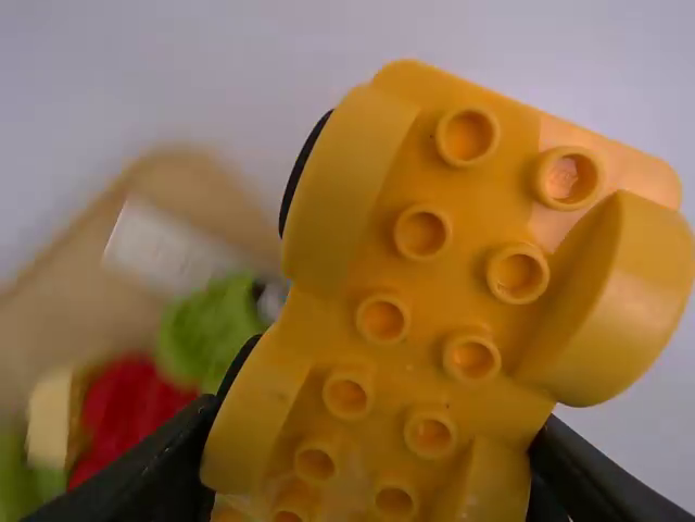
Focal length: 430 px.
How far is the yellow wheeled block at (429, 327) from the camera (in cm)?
6.7
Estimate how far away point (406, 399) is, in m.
0.074
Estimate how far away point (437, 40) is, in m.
0.204
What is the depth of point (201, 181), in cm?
21.5
